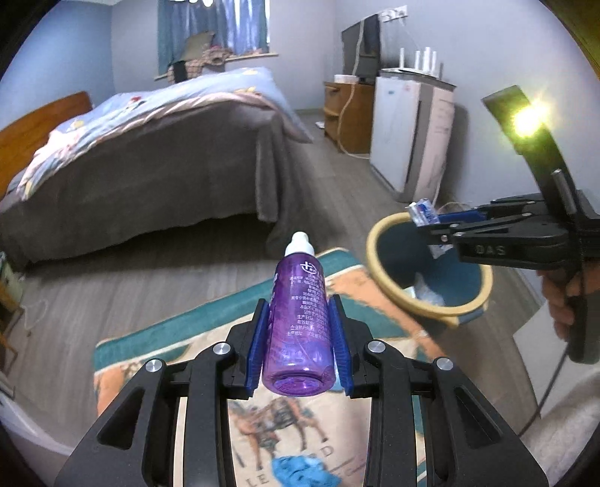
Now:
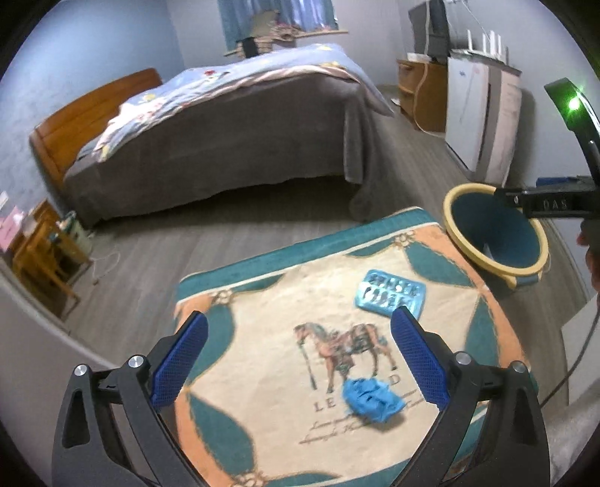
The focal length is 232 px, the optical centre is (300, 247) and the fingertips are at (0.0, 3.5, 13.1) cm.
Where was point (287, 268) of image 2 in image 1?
[193, 337]
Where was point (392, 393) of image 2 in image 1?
[324, 471]
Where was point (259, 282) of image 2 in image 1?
[166, 353]
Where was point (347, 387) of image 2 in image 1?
[275, 466]
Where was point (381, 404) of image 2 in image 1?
[315, 482]
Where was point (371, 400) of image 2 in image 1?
[302, 479]
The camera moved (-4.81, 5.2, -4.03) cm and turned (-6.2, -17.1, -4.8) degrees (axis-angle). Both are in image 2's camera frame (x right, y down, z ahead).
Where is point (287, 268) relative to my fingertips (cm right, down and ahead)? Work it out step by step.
Same point in image 1: (193, 337)
Lens distortion: too large to triangulate
Estimated depth ~ 38.0 cm
Right of the camera = (x - centre x) * depth / focal length = (287 - 300) * 38.0 / 232 = -2.1 cm
Down from the camera = (y - centre y) * depth / focal length = (268 - 247) * 38.0 / 232 = 3.4 cm
Offset = (right, down, depth) - fingertips = (-2.1, 3.4, 38.0) - (0.0, 3.5, 13.1) = (-2.1, -0.1, 24.9) cm
Between the fingers? no
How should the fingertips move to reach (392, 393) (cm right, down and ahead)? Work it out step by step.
Same point in image 1: (324, 471)
Lens distortion: too large to triangulate
Estimated depth ~ 20.5 cm
Right of the camera ~ 10.2 cm
Down from the camera ~ 16.3 cm
Offset = (right, down, depth) - fingertips = (10.2, 16.3, 20.5) - (0.0, 3.5, 13.1) = (10.2, 12.8, 7.4) cm
Between the fingers? no
